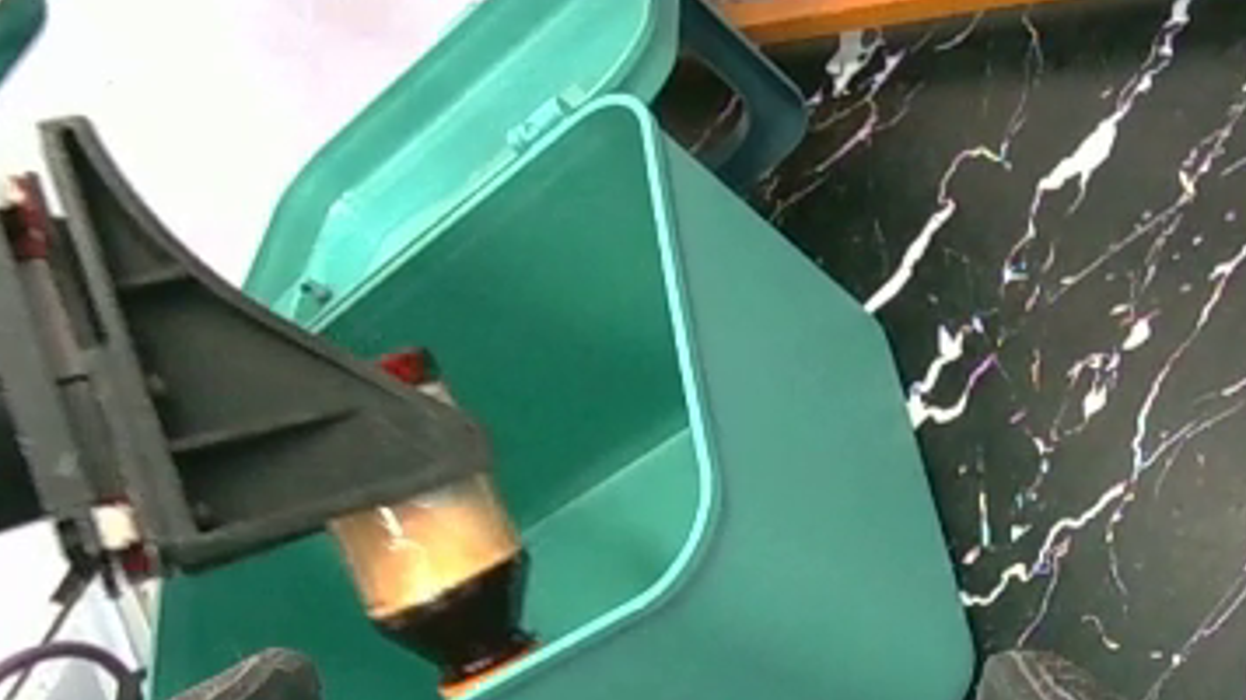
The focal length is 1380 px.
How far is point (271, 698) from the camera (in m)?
0.132
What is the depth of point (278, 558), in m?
0.462
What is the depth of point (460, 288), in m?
0.415
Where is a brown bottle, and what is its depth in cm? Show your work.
Position in the image: (442, 568)
Edges: (373, 617), (524, 553)
Apparent span = sqrt((524 - 373)**2 + (617 - 553)**2) = 164 px
Physical span ~ 4.1 cm
Distance from the camera = focal length * physical span / apparent span = 1380 * 4.1 / 164 = 34.5 cm
